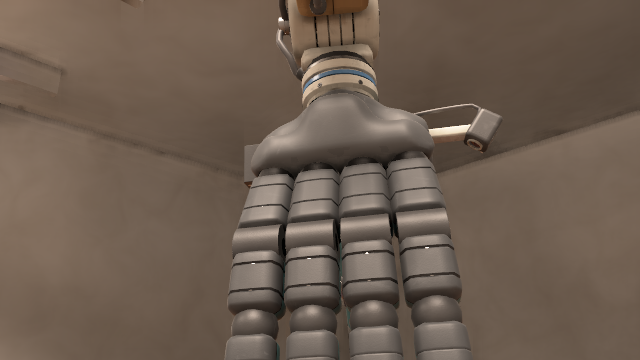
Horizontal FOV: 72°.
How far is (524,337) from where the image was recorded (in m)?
3.968

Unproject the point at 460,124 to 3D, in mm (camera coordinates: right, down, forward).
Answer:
(1236, -488, 3858)

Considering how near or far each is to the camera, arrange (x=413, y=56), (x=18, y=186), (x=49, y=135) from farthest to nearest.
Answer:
(x=49, y=135), (x=18, y=186), (x=413, y=56)

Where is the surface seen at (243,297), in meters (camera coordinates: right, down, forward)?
(-0.036, 0.056, 0.208)

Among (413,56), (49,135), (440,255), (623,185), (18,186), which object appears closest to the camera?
(440,255)

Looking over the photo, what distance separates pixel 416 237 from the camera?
0.692 feet

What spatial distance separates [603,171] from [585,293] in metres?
1.072

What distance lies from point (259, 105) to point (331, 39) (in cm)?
309.7

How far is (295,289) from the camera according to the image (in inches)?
8.10

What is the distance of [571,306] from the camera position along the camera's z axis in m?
3.778

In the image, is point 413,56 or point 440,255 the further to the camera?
point 413,56

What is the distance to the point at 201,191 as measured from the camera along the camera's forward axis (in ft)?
13.947

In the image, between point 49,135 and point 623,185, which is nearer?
point 49,135

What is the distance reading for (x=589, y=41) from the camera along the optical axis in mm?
2855

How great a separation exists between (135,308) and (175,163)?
1.344 metres

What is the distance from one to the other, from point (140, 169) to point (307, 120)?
152.74 inches

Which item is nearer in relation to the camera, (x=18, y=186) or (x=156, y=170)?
(x=18, y=186)

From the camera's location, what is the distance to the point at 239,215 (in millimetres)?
4521

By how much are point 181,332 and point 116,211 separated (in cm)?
114.6

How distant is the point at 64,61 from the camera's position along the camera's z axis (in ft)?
9.048

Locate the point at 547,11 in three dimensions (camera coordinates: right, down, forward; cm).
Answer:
(133.2, -98.6, 256.8)

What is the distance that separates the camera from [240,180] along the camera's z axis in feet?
15.305

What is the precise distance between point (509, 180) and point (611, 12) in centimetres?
205.1
